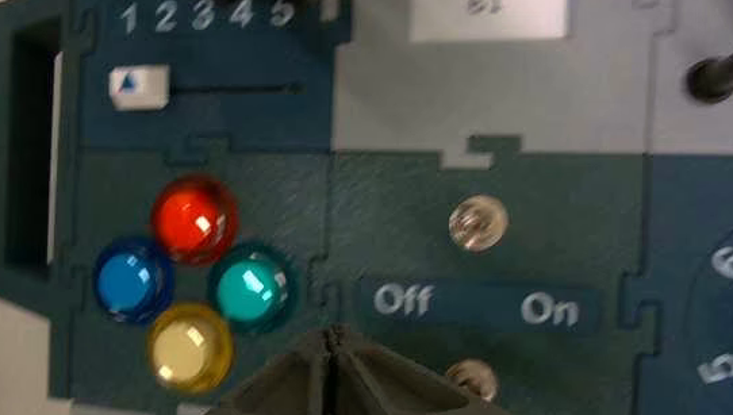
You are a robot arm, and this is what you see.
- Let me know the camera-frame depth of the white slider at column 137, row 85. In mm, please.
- approximately 198 mm
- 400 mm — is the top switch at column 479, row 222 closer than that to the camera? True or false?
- true
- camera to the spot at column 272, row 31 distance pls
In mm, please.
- approximately 209 mm
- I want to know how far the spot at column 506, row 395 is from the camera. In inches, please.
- approximately 7.5 in
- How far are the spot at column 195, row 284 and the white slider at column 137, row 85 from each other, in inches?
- approximately 2.9 in
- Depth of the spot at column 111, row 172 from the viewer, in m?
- approximately 0.211 m
